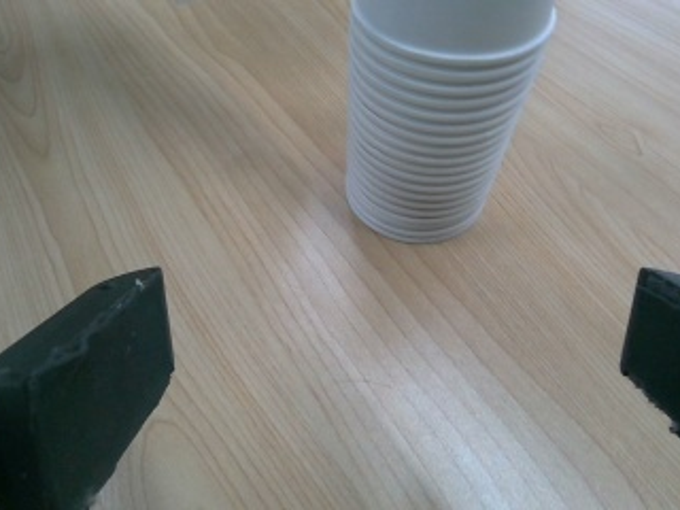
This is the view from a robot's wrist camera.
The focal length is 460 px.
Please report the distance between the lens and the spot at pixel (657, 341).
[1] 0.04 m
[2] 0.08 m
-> 2
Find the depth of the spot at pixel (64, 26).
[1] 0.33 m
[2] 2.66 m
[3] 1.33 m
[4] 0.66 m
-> 1
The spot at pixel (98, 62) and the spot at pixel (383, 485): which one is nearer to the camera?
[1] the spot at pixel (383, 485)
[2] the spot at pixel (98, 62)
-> 1
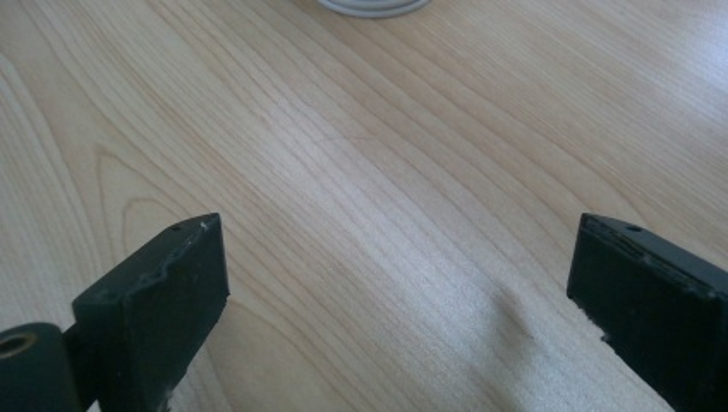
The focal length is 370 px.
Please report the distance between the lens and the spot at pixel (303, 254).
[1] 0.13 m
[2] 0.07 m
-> 1
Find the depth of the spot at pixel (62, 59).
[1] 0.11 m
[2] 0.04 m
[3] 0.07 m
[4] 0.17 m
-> 4
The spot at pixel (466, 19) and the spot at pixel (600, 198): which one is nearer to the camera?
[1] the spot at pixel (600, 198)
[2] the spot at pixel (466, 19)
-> 1
